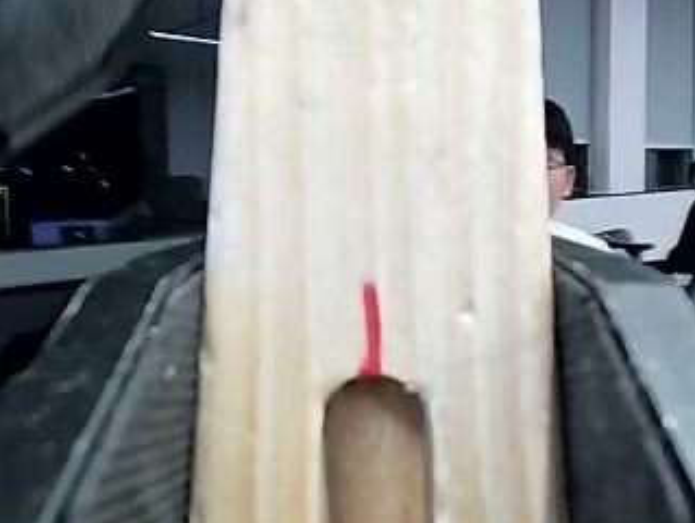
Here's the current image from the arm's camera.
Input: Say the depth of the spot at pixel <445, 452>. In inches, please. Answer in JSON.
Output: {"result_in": 2.9}
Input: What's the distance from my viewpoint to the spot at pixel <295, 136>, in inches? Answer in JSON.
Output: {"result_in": 3.1}
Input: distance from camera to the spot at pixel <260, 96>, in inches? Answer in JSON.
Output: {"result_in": 3.1}
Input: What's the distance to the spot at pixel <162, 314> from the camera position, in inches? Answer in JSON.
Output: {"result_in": 2.7}
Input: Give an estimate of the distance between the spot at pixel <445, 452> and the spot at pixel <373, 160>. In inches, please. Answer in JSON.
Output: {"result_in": 1.3}
